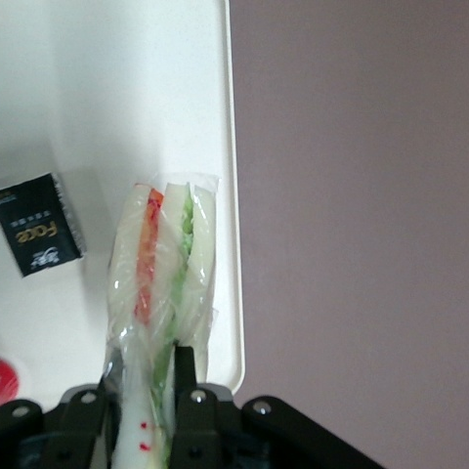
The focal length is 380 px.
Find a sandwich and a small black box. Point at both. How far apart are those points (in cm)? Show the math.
Sandwich: at (154, 293), depth ≈ 14.9 cm
Small black box: at (35, 237), depth ≈ 29.9 cm
Difference in the image plane ≈ 10.7 cm
Depth difference = 29.9 - 14.9 = 15.0 cm
Straight-line distance = sqrt(difference in the image plane^2 + depth difference^2) = sqrt(10.7^2 + 15.0^2) = 18.4 cm
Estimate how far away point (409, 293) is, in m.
0.360
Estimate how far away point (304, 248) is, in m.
0.346
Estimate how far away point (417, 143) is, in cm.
33.9
